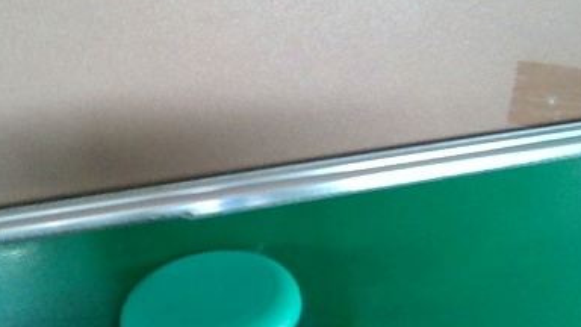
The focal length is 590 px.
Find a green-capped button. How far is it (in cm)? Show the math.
Location: (203, 315)
Opposite edges: (123, 313), (300, 313)
Apparent size = 300 - 123 = 177 px
True size ≈ 4.0 cm
Depth = focal length * true size / apparent size = 590 * 4.0 / 177 = 13.3 cm
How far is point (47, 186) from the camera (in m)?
0.209
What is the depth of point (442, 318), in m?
0.154
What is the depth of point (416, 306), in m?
0.153
